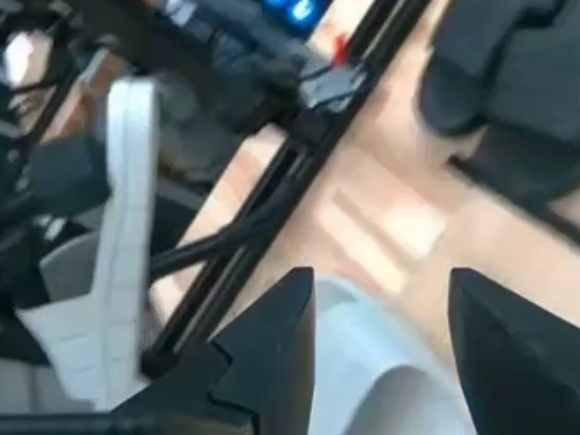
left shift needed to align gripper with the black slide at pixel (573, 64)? no
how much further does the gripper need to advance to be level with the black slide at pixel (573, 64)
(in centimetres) 34.9 centimetres
